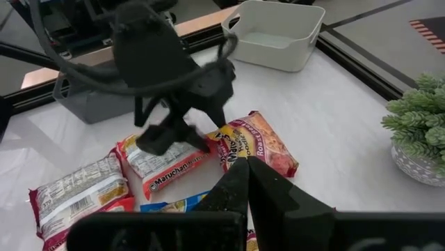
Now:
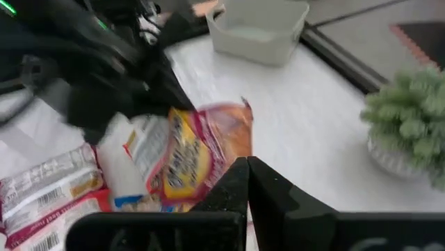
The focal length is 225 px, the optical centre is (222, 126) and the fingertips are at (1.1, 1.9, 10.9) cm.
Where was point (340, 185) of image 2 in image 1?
[362, 192]
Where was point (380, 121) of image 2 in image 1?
[404, 127]
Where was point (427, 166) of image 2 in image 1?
out of view
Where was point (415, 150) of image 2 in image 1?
[443, 157]
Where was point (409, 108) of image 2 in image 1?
[435, 113]
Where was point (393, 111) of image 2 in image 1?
[418, 117]
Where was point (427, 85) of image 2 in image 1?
out of view
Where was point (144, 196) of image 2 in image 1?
[169, 204]
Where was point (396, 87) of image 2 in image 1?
[420, 92]
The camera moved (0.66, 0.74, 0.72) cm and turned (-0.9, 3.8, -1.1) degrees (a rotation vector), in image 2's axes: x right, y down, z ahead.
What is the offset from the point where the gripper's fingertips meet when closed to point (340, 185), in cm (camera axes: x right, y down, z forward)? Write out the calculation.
In image 1: (362, 192)
Lens distortion: small
Without the rotation = (362, 192) rotated by (0.9, -3.8, 1.1) degrees = (340, 188)
Shift in y = 188 − 185 = 3 px, too small to triangulate
Estimated depth ≈ 31.0 cm
Right of the camera = (x − centre x) × depth / focal length = (340 − 222) × 31.0 / 225 = 16.3 cm
Down from the camera = (y − centre y) × depth / focal length = (185 − 126) × 31.0 / 225 = 8.1 cm
Offset = (right, down, depth) − fingertips = (16.3, 8.1, 31.0) − (1.1, 1.9, 10.9) = (15.2, 6.2, 20.1) cm
Between the fingers? no
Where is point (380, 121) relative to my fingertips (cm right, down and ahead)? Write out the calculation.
In image 1: (404, 127)
Lens distortion: small
Without the rotation = (404, 127) rotated by (0.9, -3.8, 1.1) degrees = (381, 127)
Shift in y = 127 − 121 = 6 px, too small to triangulate
Estimated depth ≈ 27.3 cm
Right of the camera ≈ 19.4 cm
Down from the camera ≈ -0.7 cm
Offset = (right, down, depth) − fingertips = (19.4, -0.7, 27.3) − (1.1, 1.9, 10.9) = (18.3, -2.6, 16.4) cm
Between the fingers? no
